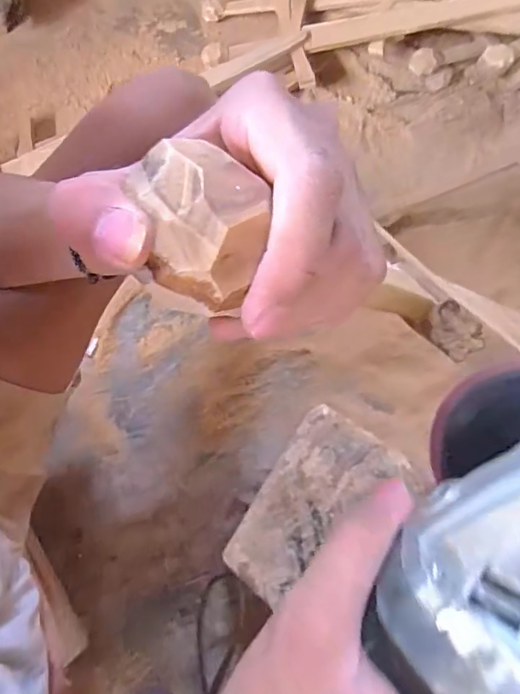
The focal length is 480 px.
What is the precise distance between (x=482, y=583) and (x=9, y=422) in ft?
1.24

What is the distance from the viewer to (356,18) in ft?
3.03

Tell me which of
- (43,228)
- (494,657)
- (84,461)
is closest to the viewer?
(494,657)

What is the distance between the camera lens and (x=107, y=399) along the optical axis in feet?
2.55

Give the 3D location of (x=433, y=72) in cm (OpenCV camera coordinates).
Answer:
(36.8, -59.1, 97.2)

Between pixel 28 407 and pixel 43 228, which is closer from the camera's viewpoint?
pixel 43 228

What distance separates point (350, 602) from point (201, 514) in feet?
1.92

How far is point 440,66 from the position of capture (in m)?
0.97

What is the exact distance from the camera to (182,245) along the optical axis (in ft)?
0.41

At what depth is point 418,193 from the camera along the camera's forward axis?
0.90 m

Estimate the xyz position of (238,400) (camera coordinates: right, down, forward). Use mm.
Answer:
(-43, 74, 801)

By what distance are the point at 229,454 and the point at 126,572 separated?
208mm

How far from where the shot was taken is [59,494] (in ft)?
2.45

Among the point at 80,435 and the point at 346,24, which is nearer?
the point at 80,435

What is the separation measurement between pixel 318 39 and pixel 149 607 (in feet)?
3.48

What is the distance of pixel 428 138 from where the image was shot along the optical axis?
976 millimetres

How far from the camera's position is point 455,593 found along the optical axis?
6.89 inches

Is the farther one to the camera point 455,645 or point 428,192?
point 428,192

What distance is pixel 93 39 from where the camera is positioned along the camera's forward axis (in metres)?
1.04

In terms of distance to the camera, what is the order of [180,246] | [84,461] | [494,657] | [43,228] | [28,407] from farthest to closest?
[84,461], [28,407], [43,228], [494,657], [180,246]

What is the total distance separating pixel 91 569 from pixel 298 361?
426 millimetres

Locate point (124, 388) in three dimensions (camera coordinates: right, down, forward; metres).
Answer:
(-0.226, 0.060, 0.785)
